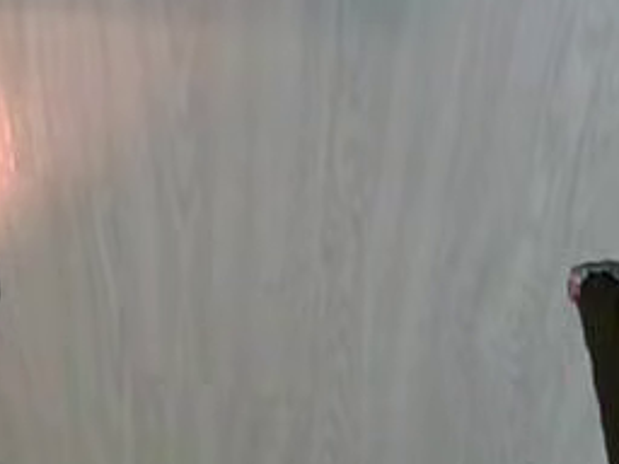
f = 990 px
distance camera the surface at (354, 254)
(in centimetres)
Approximately 81.8 centimetres
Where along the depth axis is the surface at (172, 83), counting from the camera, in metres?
Approximately 0.749 metres
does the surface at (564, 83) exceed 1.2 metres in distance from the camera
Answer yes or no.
No
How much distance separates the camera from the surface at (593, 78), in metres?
Approximately 0.703 metres
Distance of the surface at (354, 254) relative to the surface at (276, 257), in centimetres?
Approximately 6.6 centimetres
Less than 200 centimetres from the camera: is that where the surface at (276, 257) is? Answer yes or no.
Yes
